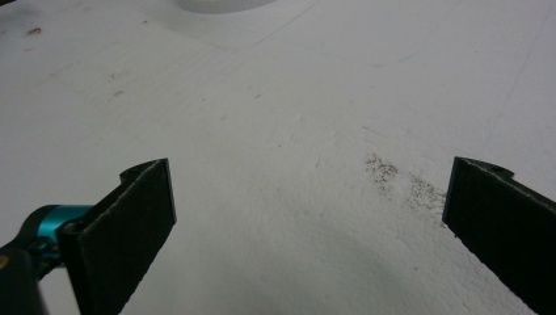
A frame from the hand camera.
between the point at 214,202 and the point at 116,171 which is further from camera
[A] the point at 116,171
[B] the point at 214,202
A
Say which is more distant from the camera: the point at 285,290 or the point at 189,100.
[A] the point at 189,100
[B] the point at 285,290
A
What depth would a depth sensor at the camera report for the point at 197,17?
[A] 33.1 centimetres
[B] 16.3 centimetres
A
Does the point at 388,209 sit beyond the 30 centimetres mark from the camera?
[A] Yes
[B] No
B
What's the distance from my viewpoint to the point at 244,197?
[A] 29.2 centimetres
[B] 5.0 centimetres
[C] 16.2 centimetres
[D] 9.0 centimetres
C
Estimate the distance that separates the point at 116,171 and the point at 285,290.
[A] 6.6 centimetres
[B] 27.8 centimetres
[C] 13.6 centimetres
[D] 3.2 centimetres
C
